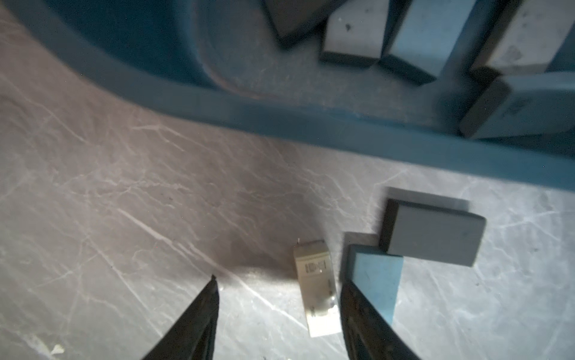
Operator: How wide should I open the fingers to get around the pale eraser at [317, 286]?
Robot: 1.8 centimetres
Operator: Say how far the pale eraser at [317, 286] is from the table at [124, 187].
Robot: 11.0 centimetres
